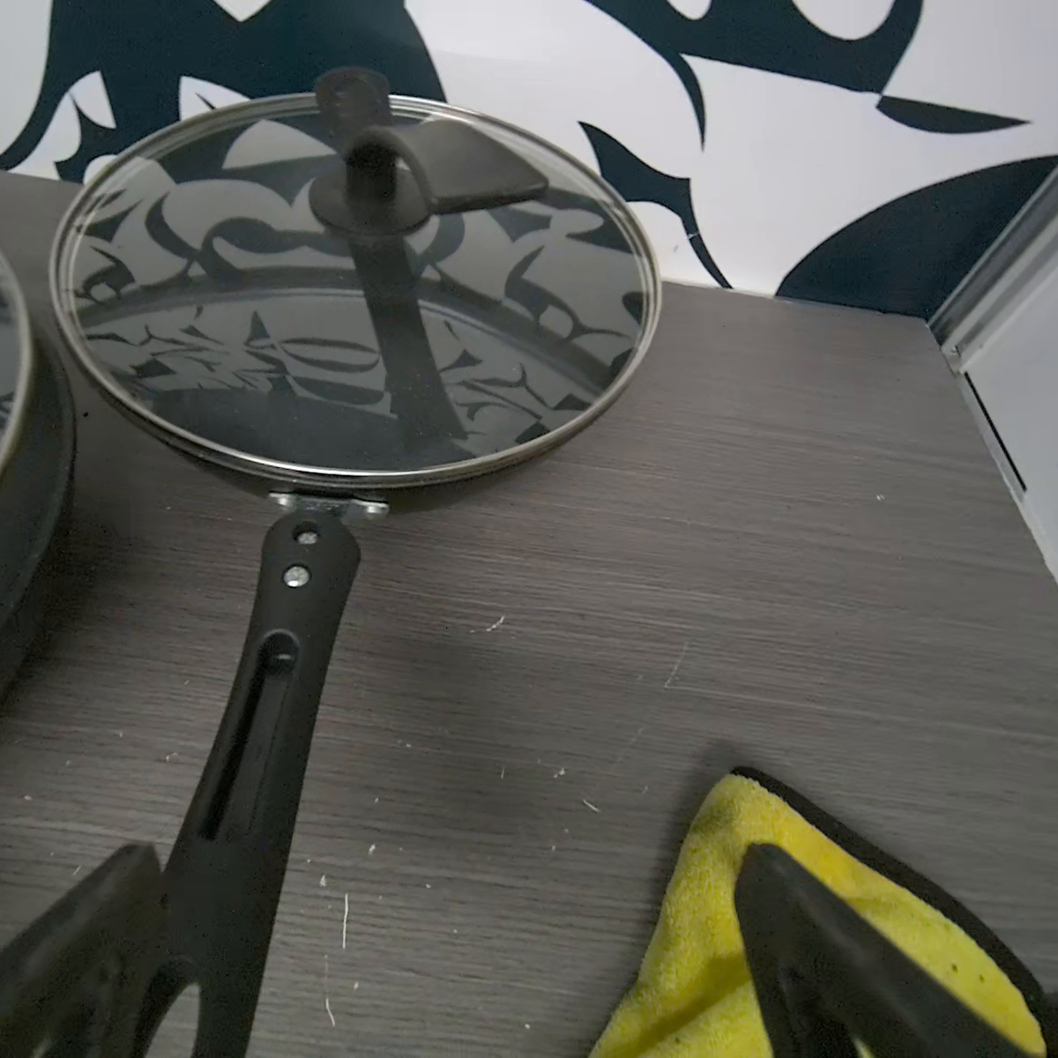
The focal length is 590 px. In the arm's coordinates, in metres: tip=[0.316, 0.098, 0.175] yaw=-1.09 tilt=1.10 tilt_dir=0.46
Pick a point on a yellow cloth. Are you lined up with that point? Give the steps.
Yellow cloth: pixel (685, 1011)
Where the gripper would land if lowered straight down: (459, 950)
Offset right in the image ≈ 0.080 m
Offset up in the image ≈ -0.017 m
Image right, in the arm's axes = (cos(yaw), sin(yaw)) = (cos(-1.09), sin(-1.09)) = (0.462, -0.887)
Image up, in the arm's axes = (-sin(yaw), cos(yaw)) = (0.887, 0.462)
Move = offset right * image right + offset up * image up = 0.080 * (0.462, -0.887) + (-0.017) * (0.887, 0.462) = (0.022, -0.079) m
New position = tip + move = (0.316, 0.098) + (0.022, -0.079) = (0.338, 0.019) m
Length of the move = sqrt(0.022^2 + (-0.079)^2) = 0.082 m
Lined up (within 0.02 m)? 0.082 >= 0.02, so no
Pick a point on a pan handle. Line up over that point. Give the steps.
Pan handle: pixel (227, 865)
Where the gripper would land if lowered straight down: (459, 950)
Offset right in the image ≈ -0.057 m
Offset up in the image ≈ 0.007 m
Image right, in the arm's axes = (cos(yaw), sin(yaw)) = (cos(-1.09), sin(-1.09)) = (0.462, -0.887)
Image up, in the arm's axes = (-sin(yaw), cos(yaw)) = (0.887, 0.462)
Move = offset right * image right + offset up * image up = -0.057 * (0.462, -0.887) + 0.007 * (0.887, 0.462) = (-0.020, 0.054) m
New position = tip + move = (0.316, 0.098) + (-0.020, 0.054) = (0.296, 0.152) m
Length of the move = sqrt((-0.020)^2 + 0.054^2) = 0.058 m
Lined up already (within 0.02 m)? 0.058 >= 0.02, so no
